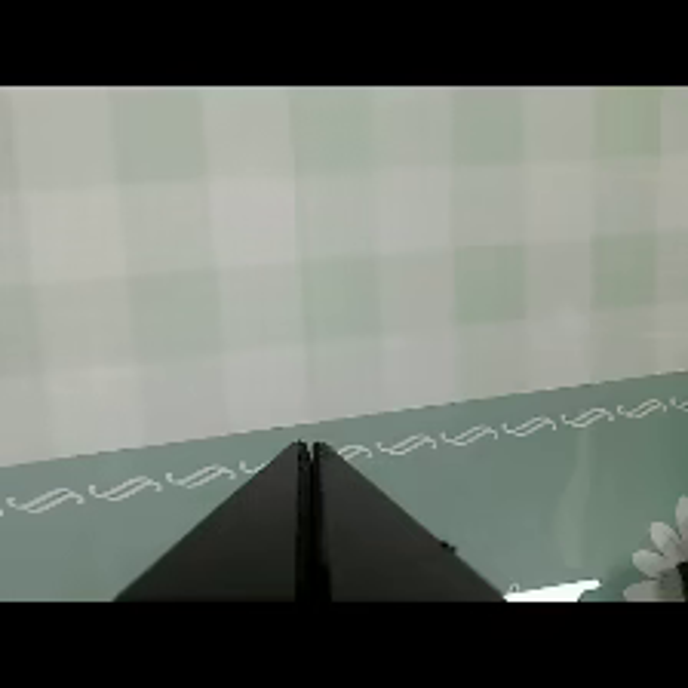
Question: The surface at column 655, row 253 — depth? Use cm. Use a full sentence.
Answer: In this image, the depth of the surface at column 655, row 253 is roughly 39.0 cm.

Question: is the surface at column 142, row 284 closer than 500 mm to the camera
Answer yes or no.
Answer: yes

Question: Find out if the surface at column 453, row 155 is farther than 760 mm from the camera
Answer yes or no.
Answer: no

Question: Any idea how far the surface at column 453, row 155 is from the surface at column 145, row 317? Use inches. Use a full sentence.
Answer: Between the surface at column 453, row 155 and the surface at column 145, row 317, the distance is 6.4 in.

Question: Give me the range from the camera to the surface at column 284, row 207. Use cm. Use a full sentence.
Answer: Measured from the camera, the surface at column 284, row 207 is 33.5 cm away.

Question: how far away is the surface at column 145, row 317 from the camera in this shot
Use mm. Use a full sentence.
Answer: The surface at column 145, row 317 is at a depth of 328 mm.

